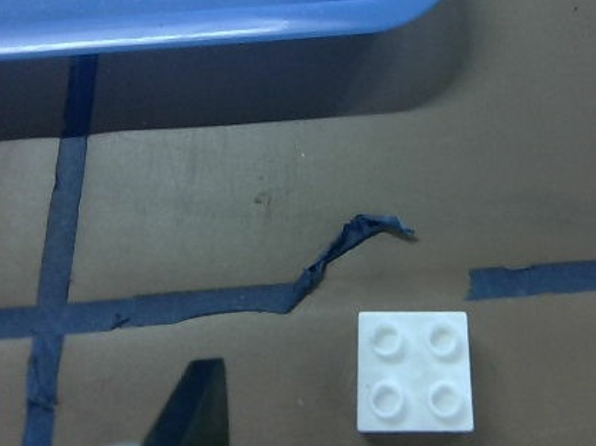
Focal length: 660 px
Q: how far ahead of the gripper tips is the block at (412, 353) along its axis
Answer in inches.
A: 0.9 in
